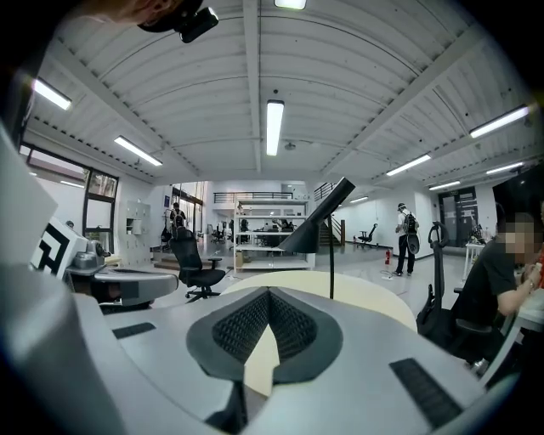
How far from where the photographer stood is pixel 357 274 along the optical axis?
2.671 m

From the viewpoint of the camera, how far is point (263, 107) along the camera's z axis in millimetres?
1542

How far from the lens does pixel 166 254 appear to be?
11.574ft

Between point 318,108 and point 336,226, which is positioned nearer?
point 318,108

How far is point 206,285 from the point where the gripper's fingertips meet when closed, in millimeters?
1723

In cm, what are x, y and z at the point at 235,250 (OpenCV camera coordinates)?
(-83.0, 67.9, 309.5)

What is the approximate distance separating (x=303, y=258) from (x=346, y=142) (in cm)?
330.4

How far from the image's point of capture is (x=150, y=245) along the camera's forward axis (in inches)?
138.07

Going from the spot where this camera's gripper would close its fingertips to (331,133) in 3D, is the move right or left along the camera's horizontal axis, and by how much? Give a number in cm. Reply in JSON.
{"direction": "right", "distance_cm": 119.5}

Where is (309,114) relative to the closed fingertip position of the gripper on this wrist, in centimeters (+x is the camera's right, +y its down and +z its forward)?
(65.9, -177.6, 153.3)

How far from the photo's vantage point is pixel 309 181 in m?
3.726

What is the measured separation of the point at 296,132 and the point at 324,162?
4.755 ft

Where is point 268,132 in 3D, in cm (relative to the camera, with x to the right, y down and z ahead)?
(-0.7, -133.6, 169.1)

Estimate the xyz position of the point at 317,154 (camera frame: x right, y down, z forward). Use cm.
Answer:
(118.1, -166.2, 279.9)

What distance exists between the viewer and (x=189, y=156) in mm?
2751

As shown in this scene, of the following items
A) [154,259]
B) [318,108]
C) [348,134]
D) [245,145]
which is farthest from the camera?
[154,259]

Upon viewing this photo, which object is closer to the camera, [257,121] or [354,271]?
[257,121]

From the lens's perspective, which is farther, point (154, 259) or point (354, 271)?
point (154, 259)

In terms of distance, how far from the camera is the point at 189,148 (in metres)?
2.406

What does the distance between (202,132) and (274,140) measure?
1382 millimetres

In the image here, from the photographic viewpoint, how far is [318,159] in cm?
303.6

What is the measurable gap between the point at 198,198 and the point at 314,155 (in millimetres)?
4774

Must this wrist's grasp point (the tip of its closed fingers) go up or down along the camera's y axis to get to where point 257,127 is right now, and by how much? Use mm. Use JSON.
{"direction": "up", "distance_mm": 1544}

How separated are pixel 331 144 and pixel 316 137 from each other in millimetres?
426

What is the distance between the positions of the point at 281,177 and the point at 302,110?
2203 millimetres

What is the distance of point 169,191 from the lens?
4646 mm

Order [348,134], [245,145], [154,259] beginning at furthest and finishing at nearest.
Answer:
[154,259] > [245,145] > [348,134]
